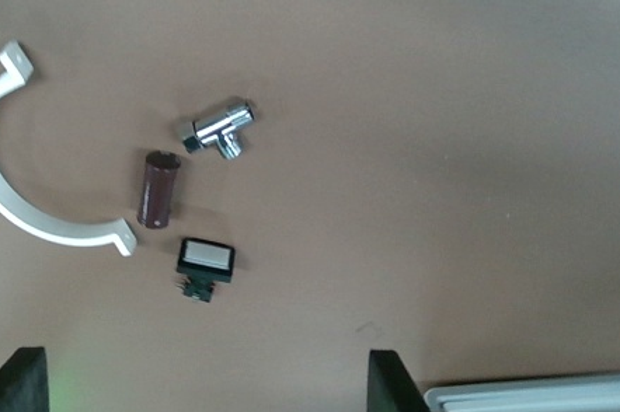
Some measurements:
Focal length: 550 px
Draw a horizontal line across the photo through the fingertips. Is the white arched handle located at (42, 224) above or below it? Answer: above
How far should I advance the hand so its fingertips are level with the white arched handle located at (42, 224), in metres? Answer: 0.318 metres
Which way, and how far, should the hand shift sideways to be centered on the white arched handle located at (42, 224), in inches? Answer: 6.6 inches to the left
